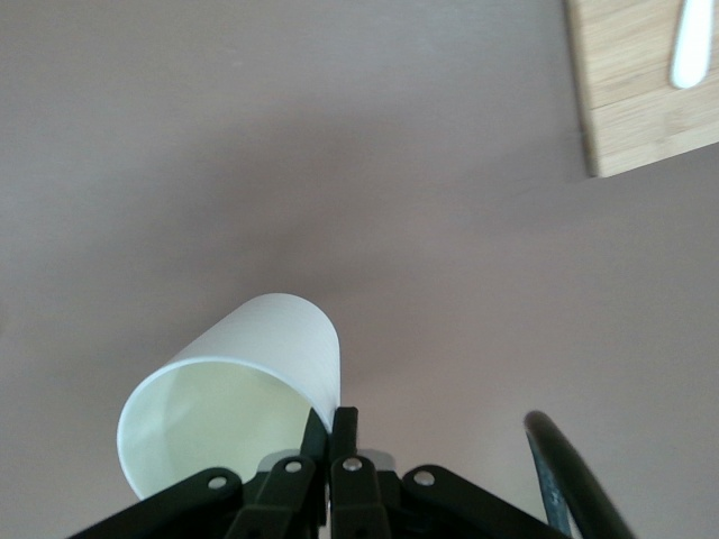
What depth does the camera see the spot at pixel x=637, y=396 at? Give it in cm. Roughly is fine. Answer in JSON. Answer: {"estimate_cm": 44}
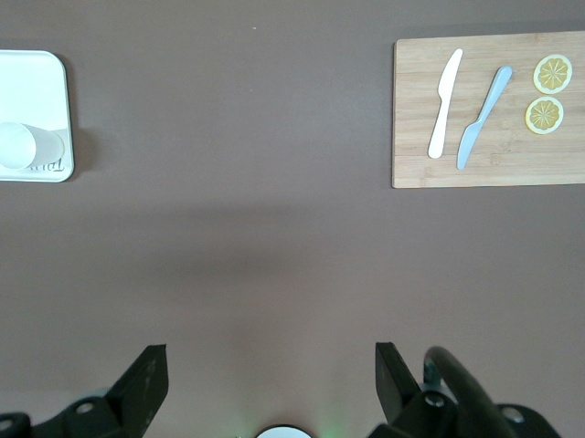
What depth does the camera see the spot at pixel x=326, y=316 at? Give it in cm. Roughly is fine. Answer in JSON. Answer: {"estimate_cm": 66}
